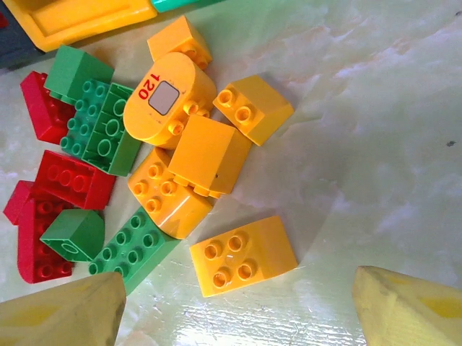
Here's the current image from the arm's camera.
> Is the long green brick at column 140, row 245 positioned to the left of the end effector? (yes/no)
yes
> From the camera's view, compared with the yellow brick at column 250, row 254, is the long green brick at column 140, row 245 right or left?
left
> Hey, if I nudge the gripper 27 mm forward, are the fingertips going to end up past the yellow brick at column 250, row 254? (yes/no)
no
